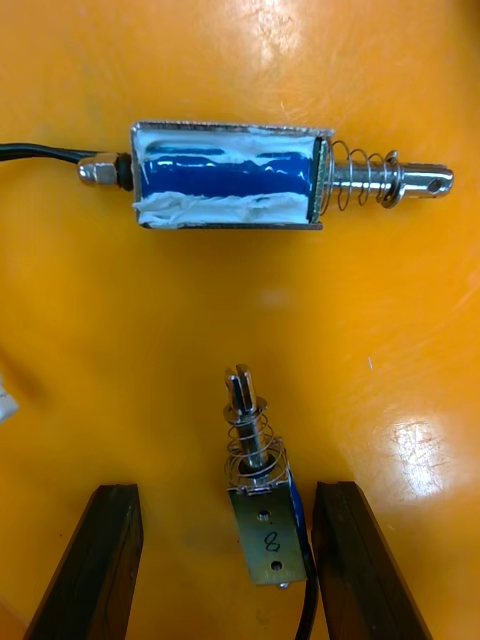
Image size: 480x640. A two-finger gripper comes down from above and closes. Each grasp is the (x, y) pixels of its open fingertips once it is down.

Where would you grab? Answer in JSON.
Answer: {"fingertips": [[260, 280], [268, 57]]}

